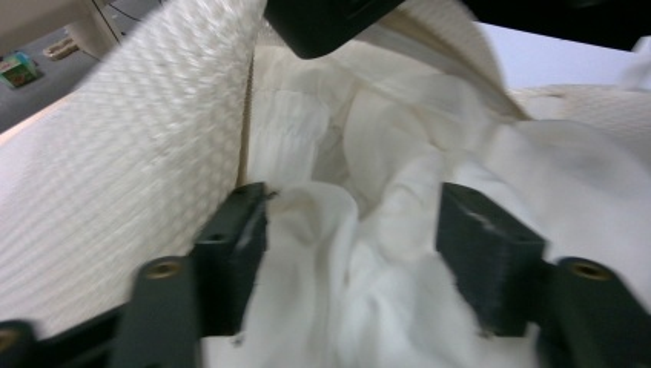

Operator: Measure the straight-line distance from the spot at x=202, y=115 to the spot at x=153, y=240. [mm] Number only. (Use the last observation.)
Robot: 39
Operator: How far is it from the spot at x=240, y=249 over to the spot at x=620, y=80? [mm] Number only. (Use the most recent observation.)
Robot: 353
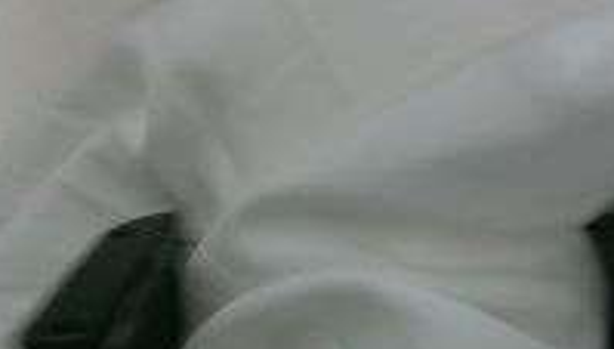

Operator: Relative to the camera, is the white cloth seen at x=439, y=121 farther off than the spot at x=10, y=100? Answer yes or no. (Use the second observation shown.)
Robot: no
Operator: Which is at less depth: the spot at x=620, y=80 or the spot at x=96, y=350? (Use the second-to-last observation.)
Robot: spot at x=96, y=350
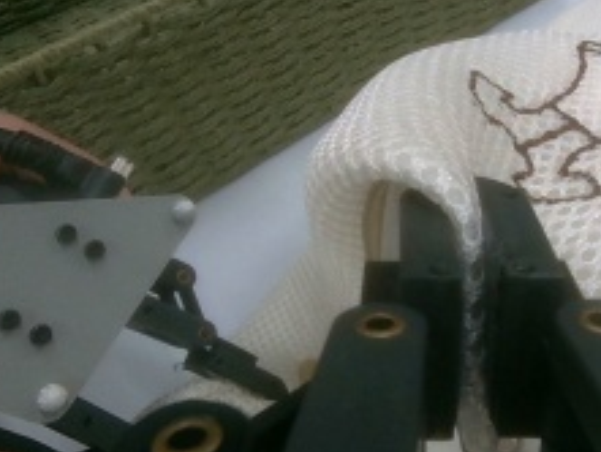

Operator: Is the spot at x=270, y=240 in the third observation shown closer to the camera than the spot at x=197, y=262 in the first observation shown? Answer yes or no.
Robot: no
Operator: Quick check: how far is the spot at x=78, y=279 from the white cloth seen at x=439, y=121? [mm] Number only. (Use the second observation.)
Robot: 53
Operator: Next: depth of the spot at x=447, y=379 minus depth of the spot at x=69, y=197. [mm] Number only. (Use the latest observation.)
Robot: -87
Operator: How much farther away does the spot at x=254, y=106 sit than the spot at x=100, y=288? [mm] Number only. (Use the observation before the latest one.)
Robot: 45
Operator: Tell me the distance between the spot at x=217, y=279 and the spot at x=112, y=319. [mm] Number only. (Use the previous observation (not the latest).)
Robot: 28
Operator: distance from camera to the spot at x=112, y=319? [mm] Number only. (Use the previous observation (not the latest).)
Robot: 80
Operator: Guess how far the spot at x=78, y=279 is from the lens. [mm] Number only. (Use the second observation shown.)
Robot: 87
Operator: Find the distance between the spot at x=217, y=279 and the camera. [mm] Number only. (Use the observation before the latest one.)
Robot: 107
